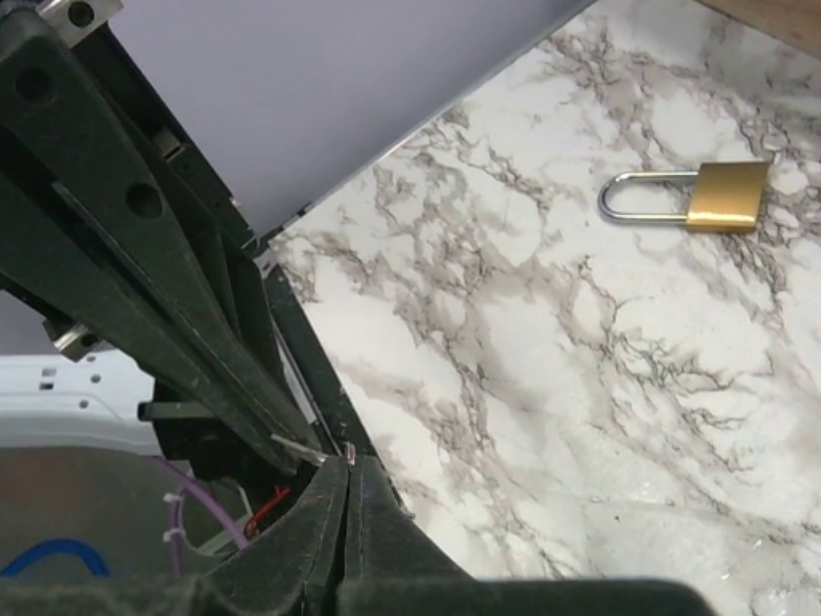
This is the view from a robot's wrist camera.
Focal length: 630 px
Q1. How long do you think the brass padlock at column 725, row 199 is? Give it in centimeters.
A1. approximately 11.7 cm

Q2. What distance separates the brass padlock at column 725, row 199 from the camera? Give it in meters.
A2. approximately 0.443 m

